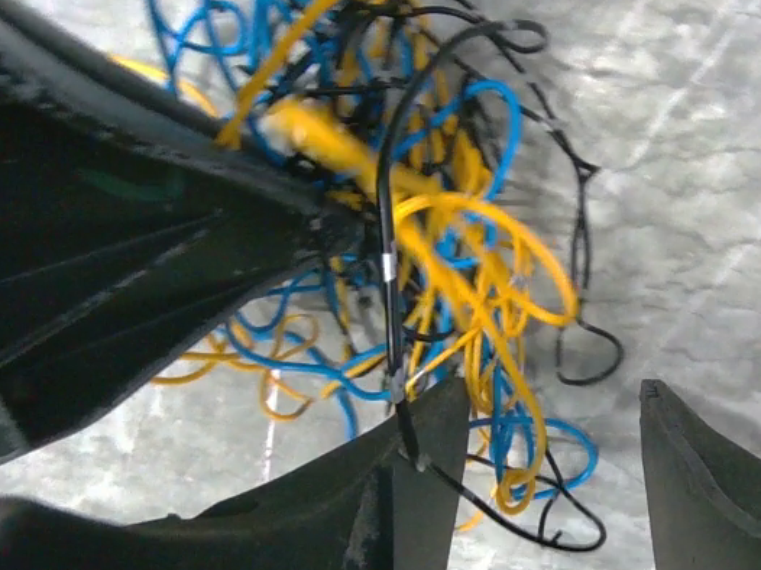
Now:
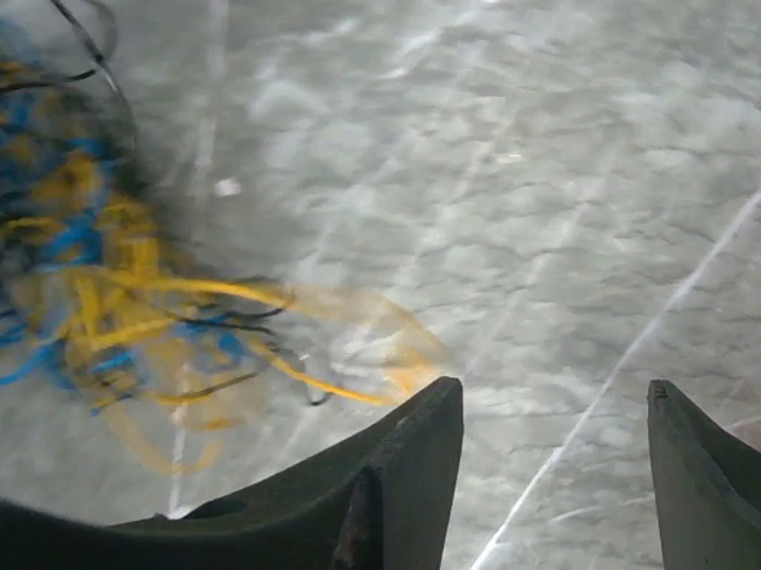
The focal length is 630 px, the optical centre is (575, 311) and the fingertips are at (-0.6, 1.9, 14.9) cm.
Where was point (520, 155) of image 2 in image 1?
[724, 109]
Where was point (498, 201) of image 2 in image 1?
[687, 171]
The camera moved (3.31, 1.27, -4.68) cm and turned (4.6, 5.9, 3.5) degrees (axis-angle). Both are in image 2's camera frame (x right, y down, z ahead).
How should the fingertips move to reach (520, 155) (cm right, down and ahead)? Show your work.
Same point in image 1: (724, 109)
Lens distortion: small
Corrected for the turn = (724, 109) rotated by (-4.6, -5.9, -3.5) degrees = (644, 160)
Shift in x = 644 - 520 = 124 px
Pixels from centre = 644 - 575 = 69 px
Depth = (focal length × move right - pixels from centre × move ahead) / shift = (630 × 3.31 - 69 × (-4.68)) / 124 = (2085.3 - (-322.92)) / 124 = 2408.22 / 124 = 19.4 cm
Right of the camera = (x - centre x) × depth / focal length = (520 - 575) × 19.4 / 630 = -1.7 cm
Down from the camera = (y - centre y) × depth / focal length = (155 - 311) × 19.4 / 630 = -4.8 cm
Offset = (right, down, depth) - fingertips = (-1.7, -4.8, 19.4) - (-0.6, 1.9, 14.9) = (-1.1, -6.7, 4.5) cm
Would closing now pinch that exact spot? no
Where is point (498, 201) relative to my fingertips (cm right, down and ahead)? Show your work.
Same point in image 1: (687, 171)
Lens distortion: small
Corrected for the turn = (687, 171) rotated by (-4.6, -5.9, -3.5) degrees = (613, 220)
Shift in x = 613 - 498 = 115 px
Pixels from centre = 613 - 575 = 38 px
Depth = (focal length × move right - pixels from centre × move ahead) / shift = (630 × 3.31 - 38 × (-4.68)) / 115 = (2085.3 - (-177.84)) / 115 = 2263.14 / 115 = 19.7 cm
Right of the camera = (x - centre x) × depth / focal length = (498 - 575) × 19.7 / 630 = -2.4 cm
Down from the camera = (y - centre y) × depth / focal length = (201 - 311) × 19.7 / 630 = -3.4 cm
Offset = (right, down, depth) - fingertips = (-2.4, -3.4, 19.7) - (-0.6, 1.9, 14.9) = (-1.8, -5.3, 4.8) cm
Would closing now pinch that exact spot? no
